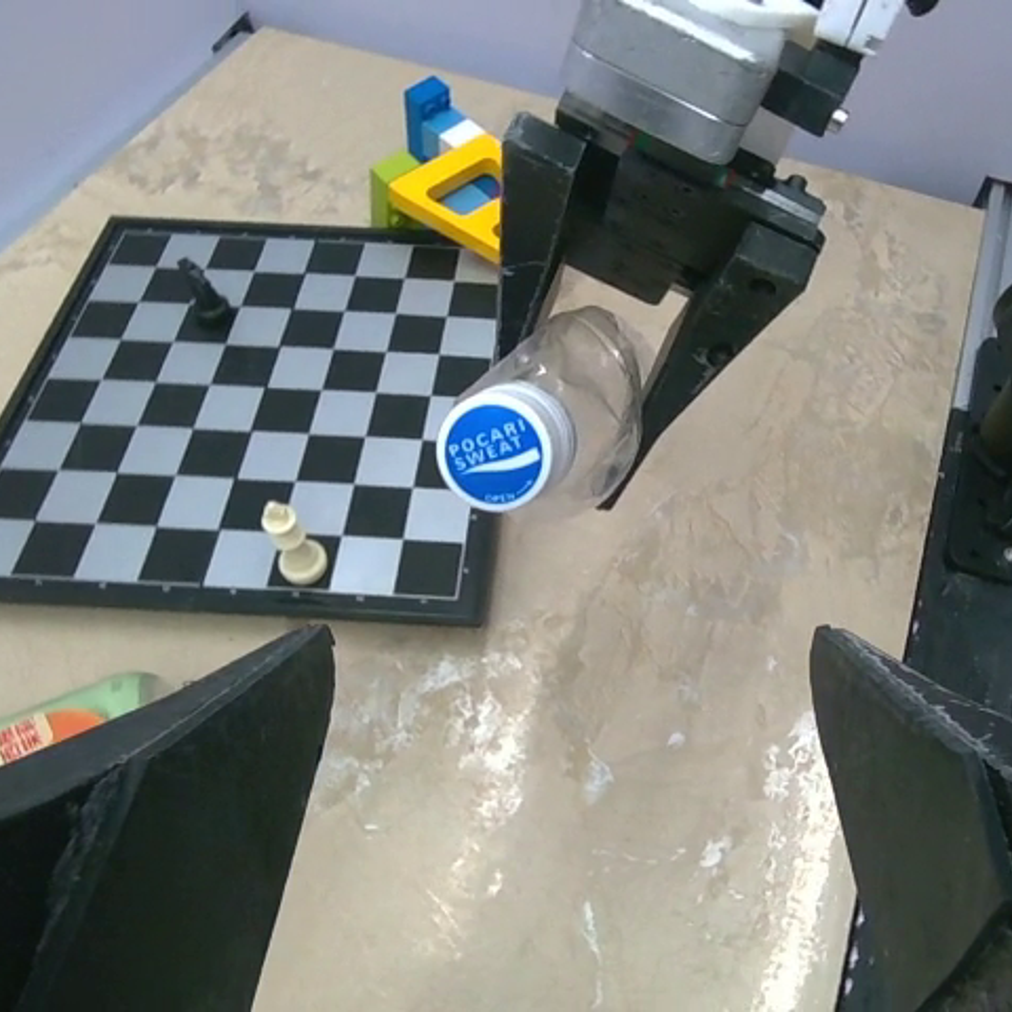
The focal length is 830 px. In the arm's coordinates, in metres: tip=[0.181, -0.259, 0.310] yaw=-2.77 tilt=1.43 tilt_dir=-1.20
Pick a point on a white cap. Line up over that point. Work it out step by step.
White cap: pixel (509, 437)
Where the gripper would land: (587, 906)
Error right in the image ~ -0.017 m
Error up in the image ~ 0.066 m
Image right, in the arm's axes = (cos(yaw), sin(yaw)) = (cos(-2.77), sin(-2.77)) = (-0.932, -0.363)
Image up, in the arm's axes = (-sin(yaw), cos(yaw)) = (0.363, -0.932)
Move = error right * image right + error up * image up = -0.017 * (-0.932, -0.363) + 0.066 * (0.363, -0.932) = (0.040, -0.055) m
Target = tip + move = (0.181, -0.259) + (0.040, -0.055) = (0.221, -0.314) m
Distance to move = sqrt(0.040**2 + (-0.055)**2) = 0.068 m
Lined up to begin with (within 0.02 m)? 0.068 >= 0.02, so no
